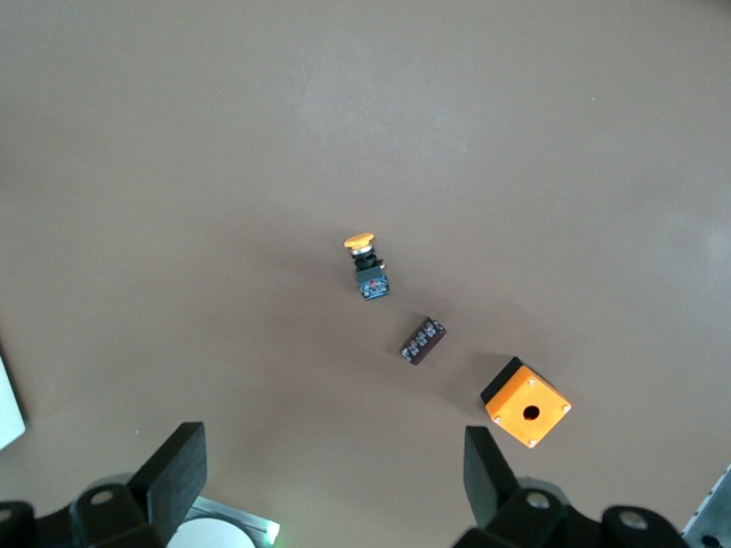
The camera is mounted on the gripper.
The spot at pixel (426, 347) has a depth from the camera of 22.8 inches.
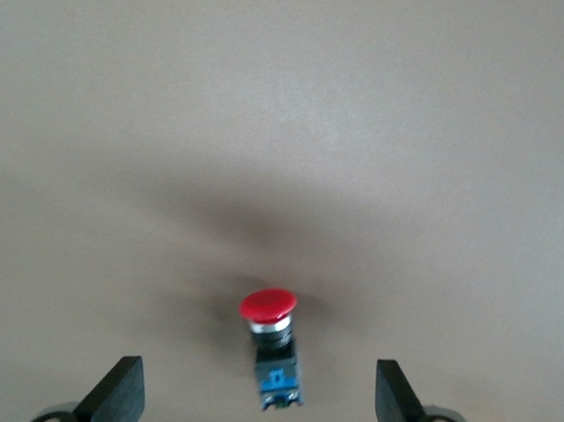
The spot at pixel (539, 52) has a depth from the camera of 10.5 inches.
